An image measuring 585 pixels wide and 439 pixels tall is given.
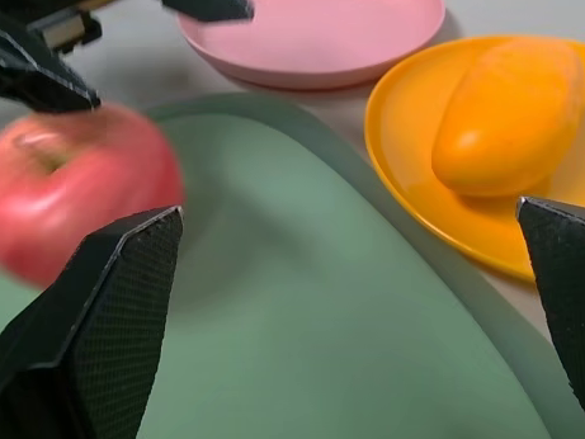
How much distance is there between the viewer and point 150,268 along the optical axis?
0.085m

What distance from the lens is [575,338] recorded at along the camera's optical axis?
82 mm

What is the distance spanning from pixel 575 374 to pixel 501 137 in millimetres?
144

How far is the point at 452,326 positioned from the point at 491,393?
29mm

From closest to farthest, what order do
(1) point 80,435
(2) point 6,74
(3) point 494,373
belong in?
1. (1) point 80,435
2. (2) point 6,74
3. (3) point 494,373

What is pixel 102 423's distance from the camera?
67mm

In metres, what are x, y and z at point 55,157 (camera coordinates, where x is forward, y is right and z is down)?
(0.185, -0.088, -0.023)

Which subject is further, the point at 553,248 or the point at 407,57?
the point at 407,57

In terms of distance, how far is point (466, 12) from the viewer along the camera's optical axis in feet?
1.257

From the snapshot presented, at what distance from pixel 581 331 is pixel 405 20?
33.0 cm

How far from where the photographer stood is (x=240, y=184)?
0.259 metres

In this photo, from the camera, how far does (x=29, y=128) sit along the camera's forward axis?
0.638 feet

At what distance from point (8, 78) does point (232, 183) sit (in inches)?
4.96

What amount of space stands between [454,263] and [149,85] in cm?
22.3

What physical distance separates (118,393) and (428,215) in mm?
175

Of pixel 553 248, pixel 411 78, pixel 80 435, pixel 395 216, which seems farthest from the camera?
pixel 411 78

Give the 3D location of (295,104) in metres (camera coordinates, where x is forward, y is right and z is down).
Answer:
(0.303, 0.002, -0.070)

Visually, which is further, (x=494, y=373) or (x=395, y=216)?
(x=395, y=216)

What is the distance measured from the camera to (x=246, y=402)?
0.186 m

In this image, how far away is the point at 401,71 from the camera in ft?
0.967

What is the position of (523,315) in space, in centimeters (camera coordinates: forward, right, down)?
(20.2, 9.4, 3.9)

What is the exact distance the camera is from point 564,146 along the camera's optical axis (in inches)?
8.68

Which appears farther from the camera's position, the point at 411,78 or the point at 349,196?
the point at 411,78
